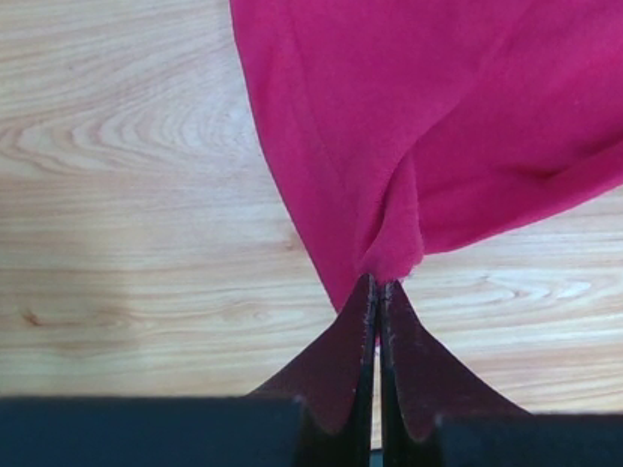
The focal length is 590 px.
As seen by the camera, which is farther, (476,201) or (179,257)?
(179,257)

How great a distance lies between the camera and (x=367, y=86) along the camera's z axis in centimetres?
23.1

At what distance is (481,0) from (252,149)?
11.0 centimetres

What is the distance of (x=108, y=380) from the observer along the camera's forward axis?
291 millimetres

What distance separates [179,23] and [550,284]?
7.73 inches

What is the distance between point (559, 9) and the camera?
216mm

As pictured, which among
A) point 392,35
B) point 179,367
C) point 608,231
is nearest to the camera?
point 392,35

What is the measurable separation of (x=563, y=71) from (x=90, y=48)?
18.9cm

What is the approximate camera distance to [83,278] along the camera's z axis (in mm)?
274

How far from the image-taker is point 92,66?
9.53 inches

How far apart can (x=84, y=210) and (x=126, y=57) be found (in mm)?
68

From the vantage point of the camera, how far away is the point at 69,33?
23.8 cm

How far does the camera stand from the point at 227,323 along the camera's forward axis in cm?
27.8

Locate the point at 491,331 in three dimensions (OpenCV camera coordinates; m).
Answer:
(0.086, 0.046, 0.272)

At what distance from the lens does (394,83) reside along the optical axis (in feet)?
0.753

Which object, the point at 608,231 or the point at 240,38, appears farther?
the point at 608,231

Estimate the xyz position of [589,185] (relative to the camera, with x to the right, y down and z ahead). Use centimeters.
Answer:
(11.7, -2.0, 23.4)

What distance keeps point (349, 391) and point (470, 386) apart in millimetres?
17

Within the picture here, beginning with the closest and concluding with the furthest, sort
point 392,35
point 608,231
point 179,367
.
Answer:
point 392,35 → point 608,231 → point 179,367

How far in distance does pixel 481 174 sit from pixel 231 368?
147 millimetres

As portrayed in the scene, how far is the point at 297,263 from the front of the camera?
0.266 m

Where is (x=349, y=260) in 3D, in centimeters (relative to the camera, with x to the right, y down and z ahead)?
(1.7, 1.1, 25.1)
